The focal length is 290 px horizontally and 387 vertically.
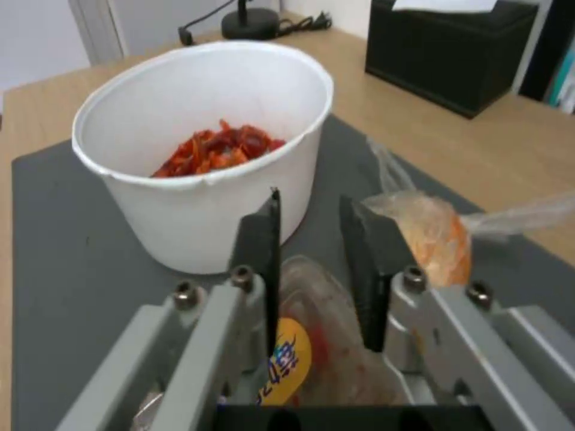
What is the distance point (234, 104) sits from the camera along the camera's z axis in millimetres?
376

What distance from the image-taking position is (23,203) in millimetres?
343

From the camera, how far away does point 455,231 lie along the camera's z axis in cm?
19.6

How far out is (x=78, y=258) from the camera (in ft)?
0.959

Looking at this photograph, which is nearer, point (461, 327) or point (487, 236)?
point (461, 327)

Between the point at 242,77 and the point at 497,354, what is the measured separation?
0.351m

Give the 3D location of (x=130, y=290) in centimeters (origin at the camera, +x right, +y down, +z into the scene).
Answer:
(-14.5, 5.2, 26.6)

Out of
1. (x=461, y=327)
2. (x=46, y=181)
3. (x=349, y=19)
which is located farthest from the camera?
(x=349, y=19)

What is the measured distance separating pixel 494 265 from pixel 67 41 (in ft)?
3.131

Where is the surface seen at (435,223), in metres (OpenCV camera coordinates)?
(0.100, 0.004, 0.201)

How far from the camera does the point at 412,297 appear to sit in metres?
0.082

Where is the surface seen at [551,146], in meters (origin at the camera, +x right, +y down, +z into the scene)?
(0.334, -0.066, 0.371)

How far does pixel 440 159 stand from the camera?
1.201ft

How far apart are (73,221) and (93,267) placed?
7.2 centimetres

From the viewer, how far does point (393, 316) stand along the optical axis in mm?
87

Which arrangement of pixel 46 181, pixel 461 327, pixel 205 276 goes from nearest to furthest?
pixel 461 327 < pixel 205 276 < pixel 46 181

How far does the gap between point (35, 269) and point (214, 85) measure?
0.786 feet

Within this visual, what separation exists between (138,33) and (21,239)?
0.687 m

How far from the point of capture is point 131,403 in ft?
0.194

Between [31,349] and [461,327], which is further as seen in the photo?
[31,349]

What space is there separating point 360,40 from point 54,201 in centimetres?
60.1

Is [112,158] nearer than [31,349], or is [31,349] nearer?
[31,349]

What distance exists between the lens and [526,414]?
5.0 cm
